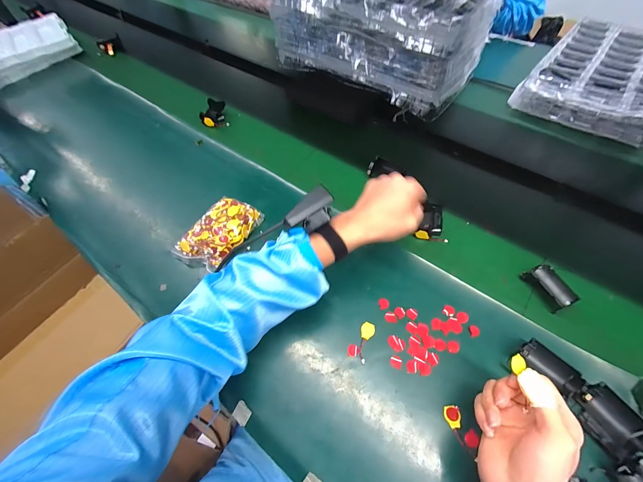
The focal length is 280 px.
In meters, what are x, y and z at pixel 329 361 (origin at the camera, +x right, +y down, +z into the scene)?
(0.011, 0.173, 0.402)

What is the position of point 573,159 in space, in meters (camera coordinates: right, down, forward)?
(0.626, -0.201, 0.696)

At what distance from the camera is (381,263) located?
0.471 m

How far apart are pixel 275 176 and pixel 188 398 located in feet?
1.369

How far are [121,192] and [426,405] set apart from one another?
676 mm

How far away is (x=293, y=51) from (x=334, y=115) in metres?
0.244

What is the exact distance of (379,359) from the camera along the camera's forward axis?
1.314 ft

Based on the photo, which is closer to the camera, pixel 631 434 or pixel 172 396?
pixel 172 396

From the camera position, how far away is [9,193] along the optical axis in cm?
69.0

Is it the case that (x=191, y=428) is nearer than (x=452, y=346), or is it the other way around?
(x=452, y=346)

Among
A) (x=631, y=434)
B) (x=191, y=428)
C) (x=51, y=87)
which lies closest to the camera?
(x=631, y=434)

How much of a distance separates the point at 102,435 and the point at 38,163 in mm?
680

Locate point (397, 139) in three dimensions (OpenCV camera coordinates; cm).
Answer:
(18.7, -24.9, 69.0)

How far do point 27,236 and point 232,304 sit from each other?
2.065 ft

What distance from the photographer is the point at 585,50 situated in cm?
74.3

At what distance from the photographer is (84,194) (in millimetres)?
588

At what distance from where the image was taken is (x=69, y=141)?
73.0cm

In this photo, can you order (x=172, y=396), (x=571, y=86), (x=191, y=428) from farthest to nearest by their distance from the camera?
(x=571, y=86) > (x=191, y=428) > (x=172, y=396)

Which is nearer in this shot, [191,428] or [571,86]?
[191,428]

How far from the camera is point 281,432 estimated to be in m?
0.360

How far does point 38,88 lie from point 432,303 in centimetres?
110.8

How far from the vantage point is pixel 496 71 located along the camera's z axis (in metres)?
1.033

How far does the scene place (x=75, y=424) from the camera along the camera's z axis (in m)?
0.203
